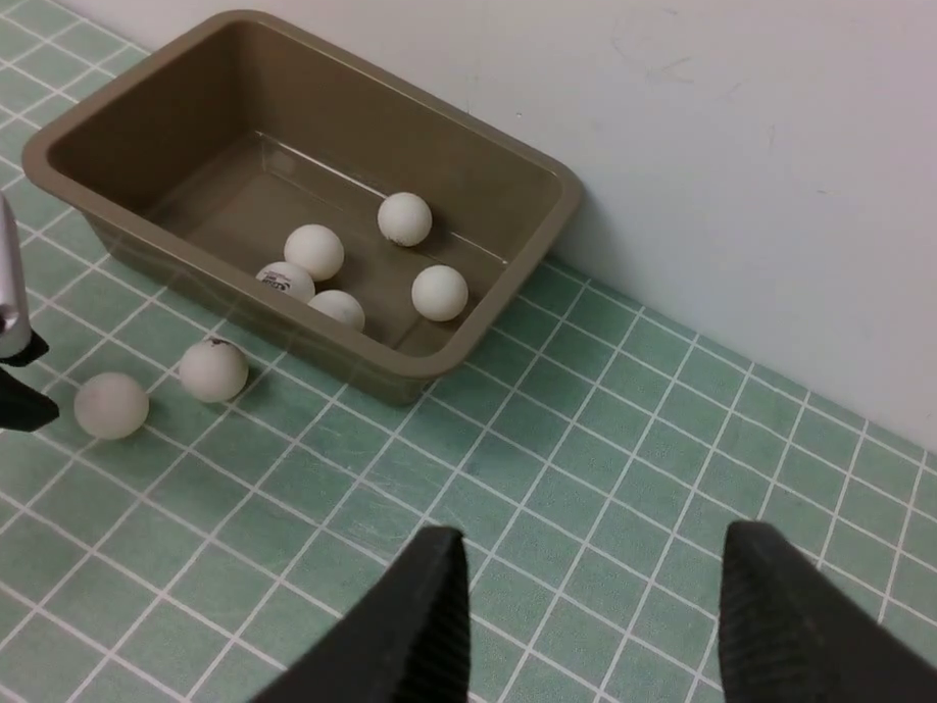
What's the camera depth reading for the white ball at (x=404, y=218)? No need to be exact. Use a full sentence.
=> The white ball at (x=404, y=218) appears at a camera distance of 68 centimetres.
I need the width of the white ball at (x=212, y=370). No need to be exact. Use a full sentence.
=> The real-world width of the white ball at (x=212, y=370) is close to 4 centimetres.
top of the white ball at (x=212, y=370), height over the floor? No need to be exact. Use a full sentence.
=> Measured up from the floor, the highest point of the white ball at (x=212, y=370) is at 4 centimetres.
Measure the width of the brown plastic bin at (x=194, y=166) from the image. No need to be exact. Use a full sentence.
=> Width-wise, the brown plastic bin at (x=194, y=166) comes in at 21 centimetres.
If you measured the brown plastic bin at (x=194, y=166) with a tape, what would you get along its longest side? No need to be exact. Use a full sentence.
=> End to end, the brown plastic bin at (x=194, y=166) spans about 30 centimetres.
